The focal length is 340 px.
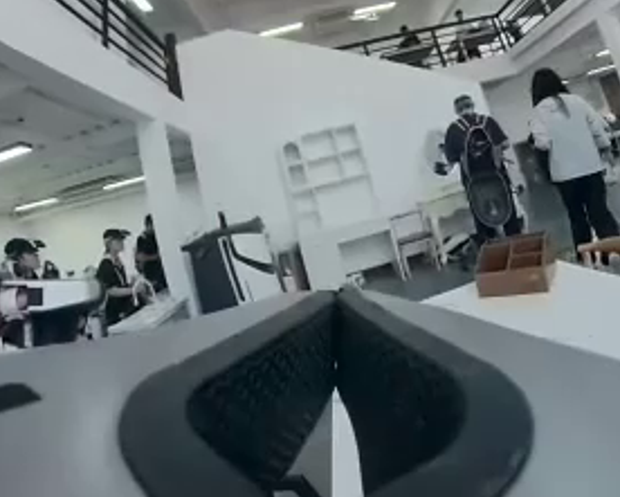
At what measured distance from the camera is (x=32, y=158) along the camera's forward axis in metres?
3.82

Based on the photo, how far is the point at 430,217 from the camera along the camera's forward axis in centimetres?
359.1

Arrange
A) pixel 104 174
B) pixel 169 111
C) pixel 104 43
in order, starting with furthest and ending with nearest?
pixel 104 174
pixel 169 111
pixel 104 43

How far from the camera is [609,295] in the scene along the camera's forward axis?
600mm

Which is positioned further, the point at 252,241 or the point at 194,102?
the point at 194,102

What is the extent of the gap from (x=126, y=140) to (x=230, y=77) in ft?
5.00

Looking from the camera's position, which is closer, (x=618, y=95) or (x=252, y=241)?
(x=252, y=241)

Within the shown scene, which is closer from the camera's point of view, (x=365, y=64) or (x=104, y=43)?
(x=104, y=43)

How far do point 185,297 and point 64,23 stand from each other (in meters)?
2.49

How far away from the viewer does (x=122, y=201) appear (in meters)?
6.25

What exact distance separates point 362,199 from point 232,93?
6.711 ft

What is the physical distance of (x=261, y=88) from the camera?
3.75 metres

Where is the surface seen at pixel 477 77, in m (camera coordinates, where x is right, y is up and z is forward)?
(2.885, 2.751, 4.806)

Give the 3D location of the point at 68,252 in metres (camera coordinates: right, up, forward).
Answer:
(-4.897, -0.387, 6.474)

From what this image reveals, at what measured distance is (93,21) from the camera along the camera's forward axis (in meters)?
2.37

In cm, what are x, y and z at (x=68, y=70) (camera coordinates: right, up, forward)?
(-166.3, 103.9, 181.1)

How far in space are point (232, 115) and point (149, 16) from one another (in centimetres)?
384.5

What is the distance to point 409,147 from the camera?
377.2 centimetres

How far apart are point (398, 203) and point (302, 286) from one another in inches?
56.41

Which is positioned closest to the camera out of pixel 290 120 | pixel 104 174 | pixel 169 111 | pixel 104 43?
pixel 104 43

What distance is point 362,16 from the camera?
7072mm

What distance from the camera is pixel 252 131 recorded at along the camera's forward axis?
384.1 centimetres

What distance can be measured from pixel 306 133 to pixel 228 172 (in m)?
1.05
